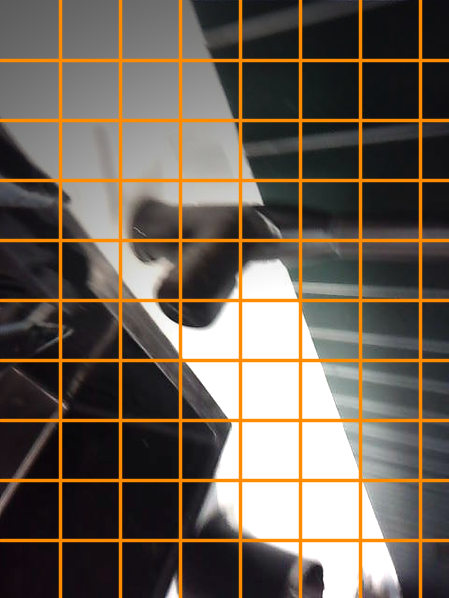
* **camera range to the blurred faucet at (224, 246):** 25.7 centimeters
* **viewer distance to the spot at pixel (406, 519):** 90.8 centimeters
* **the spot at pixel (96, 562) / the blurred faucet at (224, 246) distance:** 32.3 centimeters
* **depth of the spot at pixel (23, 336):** 8.0 centimeters
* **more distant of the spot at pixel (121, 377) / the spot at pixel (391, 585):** the spot at pixel (391, 585)
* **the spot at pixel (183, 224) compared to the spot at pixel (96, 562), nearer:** the spot at pixel (183, 224)
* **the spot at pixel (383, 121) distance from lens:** 27.0 centimeters
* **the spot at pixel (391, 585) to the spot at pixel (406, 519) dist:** 72.8 centimeters
